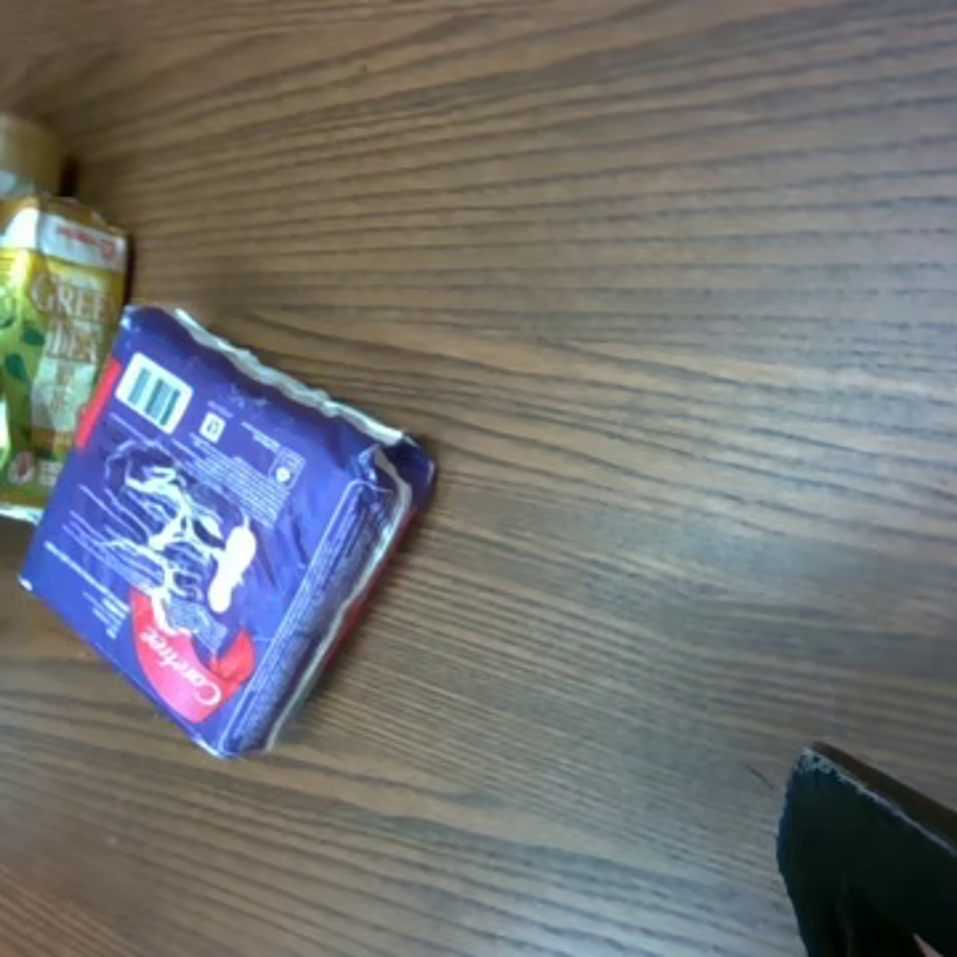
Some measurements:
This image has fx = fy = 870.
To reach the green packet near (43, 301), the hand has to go left.
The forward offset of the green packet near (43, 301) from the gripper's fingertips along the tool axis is 0.290 metres.
